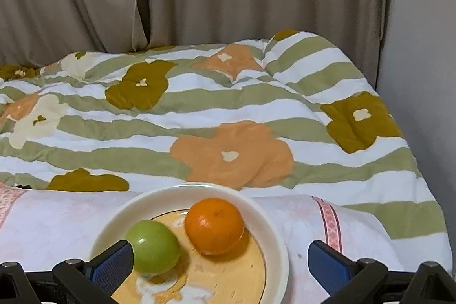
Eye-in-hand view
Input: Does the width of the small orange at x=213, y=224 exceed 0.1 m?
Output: no
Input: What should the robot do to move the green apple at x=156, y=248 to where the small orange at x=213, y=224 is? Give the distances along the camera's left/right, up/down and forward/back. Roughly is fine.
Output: 0.05 m to the right, 0.02 m up and 0.02 m forward
